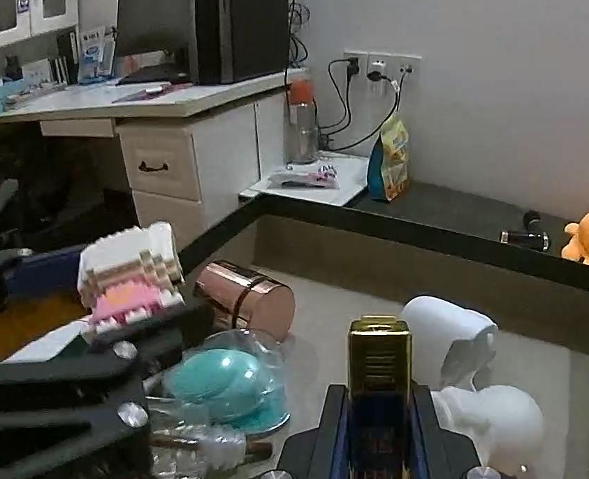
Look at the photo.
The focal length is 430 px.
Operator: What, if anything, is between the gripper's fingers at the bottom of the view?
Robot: A dark rectangular object with a shiny gold top is between the fingers.
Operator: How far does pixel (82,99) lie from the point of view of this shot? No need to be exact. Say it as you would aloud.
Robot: fifty-three inches
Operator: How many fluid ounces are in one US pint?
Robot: 16 fluid ounces
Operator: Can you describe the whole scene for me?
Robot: This is an indoor room with a white desk against the left side and a wall with power outlets and cords at the back. In front is a shallow, dark-rimmed bin holding a copper-colored cylinder, white objects and a teal item in clear plastic. Black gripper parts reach in from the left and the bottom.
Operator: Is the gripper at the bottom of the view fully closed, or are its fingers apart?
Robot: Its fingers are apart, with an object between them.
